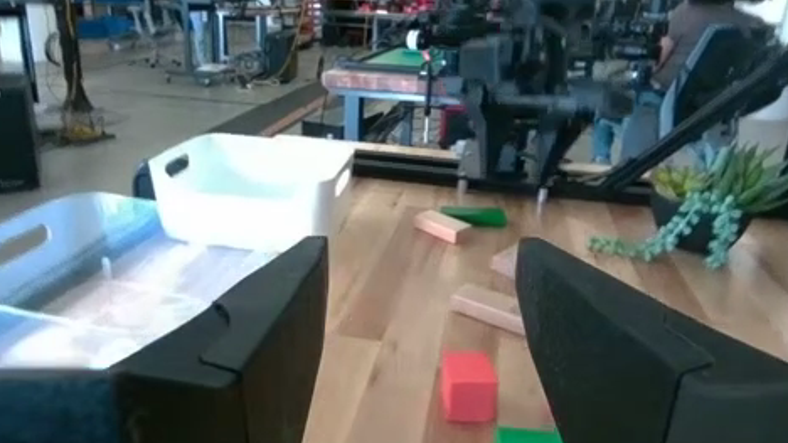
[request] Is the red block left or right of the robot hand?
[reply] Right
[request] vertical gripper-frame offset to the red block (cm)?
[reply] Down: 18.5 centimeters
